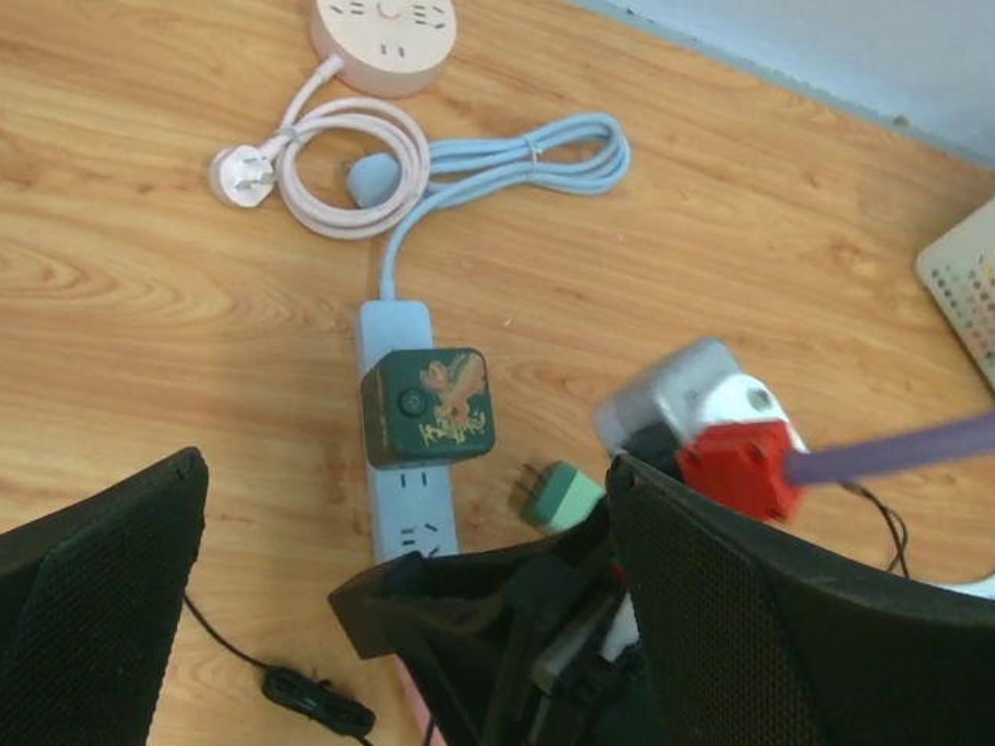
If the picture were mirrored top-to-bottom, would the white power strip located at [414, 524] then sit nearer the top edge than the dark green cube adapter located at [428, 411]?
yes
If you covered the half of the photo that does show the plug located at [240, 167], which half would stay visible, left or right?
right
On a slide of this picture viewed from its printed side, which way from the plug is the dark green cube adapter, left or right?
right
